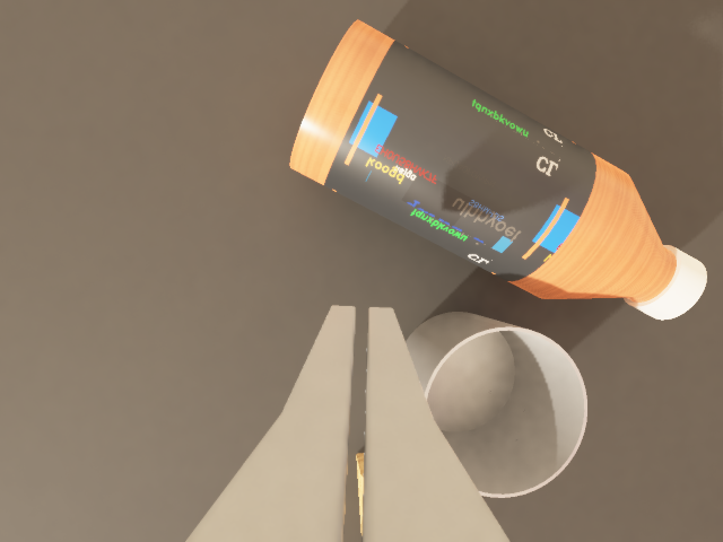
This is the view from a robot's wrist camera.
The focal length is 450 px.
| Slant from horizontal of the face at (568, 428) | 89° |
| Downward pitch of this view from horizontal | 84° |
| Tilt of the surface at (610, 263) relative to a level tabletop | 35° |
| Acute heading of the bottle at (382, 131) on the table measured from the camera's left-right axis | 27° |
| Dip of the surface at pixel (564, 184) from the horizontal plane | 9° |
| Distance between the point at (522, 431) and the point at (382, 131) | 14.0cm |
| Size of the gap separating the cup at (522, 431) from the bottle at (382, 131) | 1.6cm |
